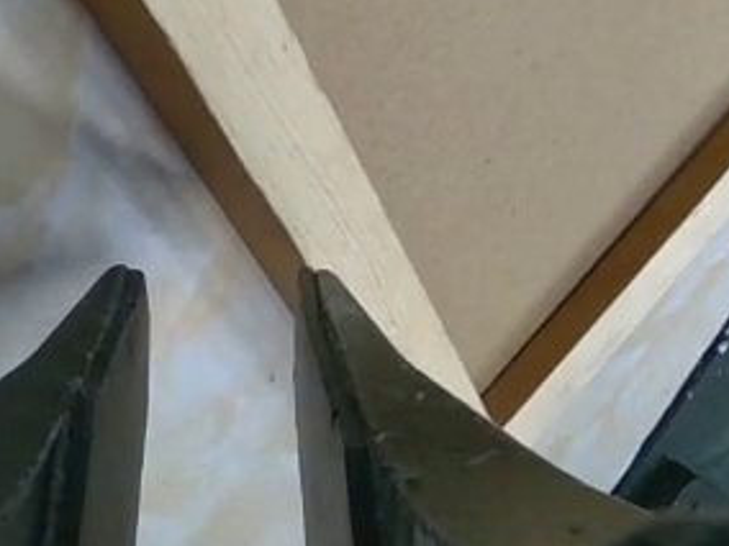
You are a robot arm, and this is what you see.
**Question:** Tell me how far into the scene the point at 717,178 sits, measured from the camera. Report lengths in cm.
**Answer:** ~23.7cm

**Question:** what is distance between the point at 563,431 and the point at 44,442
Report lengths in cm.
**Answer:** ~21.4cm

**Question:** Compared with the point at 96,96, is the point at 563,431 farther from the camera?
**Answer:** yes

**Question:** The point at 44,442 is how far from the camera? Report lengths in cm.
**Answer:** ~8.8cm

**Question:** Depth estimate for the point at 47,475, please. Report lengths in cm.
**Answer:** ~8.2cm

